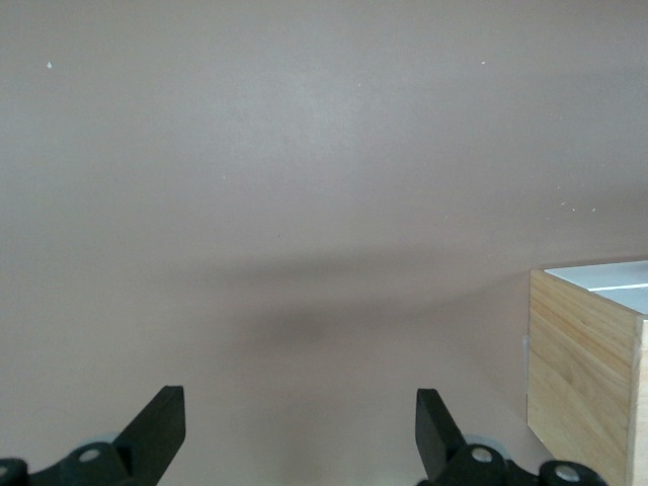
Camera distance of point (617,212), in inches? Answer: 22 inches
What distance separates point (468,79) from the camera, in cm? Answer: 52 centimeters
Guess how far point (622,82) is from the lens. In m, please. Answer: 0.53 meters
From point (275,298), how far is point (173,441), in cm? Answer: 44 centimeters
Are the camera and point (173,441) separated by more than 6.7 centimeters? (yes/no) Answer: Yes
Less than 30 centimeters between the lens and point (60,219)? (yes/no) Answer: No
